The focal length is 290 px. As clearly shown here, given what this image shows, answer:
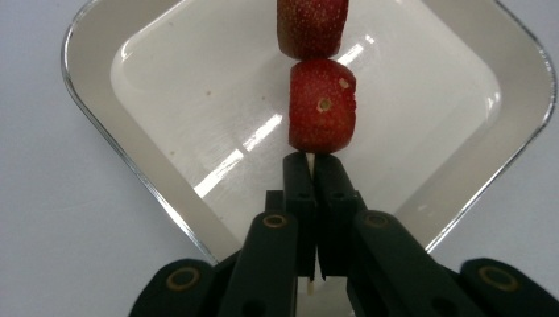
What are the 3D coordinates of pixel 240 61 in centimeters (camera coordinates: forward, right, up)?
(12.3, -1.7, 4.2)

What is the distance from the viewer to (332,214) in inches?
2.98

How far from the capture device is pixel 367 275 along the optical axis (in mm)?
65

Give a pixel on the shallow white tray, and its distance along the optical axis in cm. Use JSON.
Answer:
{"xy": [198, 99], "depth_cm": 11.9}

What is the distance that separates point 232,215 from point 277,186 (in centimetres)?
2.1

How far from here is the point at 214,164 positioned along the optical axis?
116 mm

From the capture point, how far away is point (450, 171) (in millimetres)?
121

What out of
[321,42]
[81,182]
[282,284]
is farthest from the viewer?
[81,182]

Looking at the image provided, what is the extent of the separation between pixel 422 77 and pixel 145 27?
12.4 centimetres

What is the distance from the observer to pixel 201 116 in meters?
0.118

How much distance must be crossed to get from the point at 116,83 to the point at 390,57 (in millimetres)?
119

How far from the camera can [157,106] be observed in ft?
0.388

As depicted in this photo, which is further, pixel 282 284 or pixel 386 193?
pixel 386 193

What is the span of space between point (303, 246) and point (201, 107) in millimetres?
72

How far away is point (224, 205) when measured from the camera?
11.3 cm

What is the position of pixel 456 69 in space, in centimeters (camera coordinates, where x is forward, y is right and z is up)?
(12.9, 8.0, 4.1)

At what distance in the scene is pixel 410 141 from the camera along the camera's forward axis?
12.2 cm

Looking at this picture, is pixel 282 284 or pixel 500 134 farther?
pixel 500 134
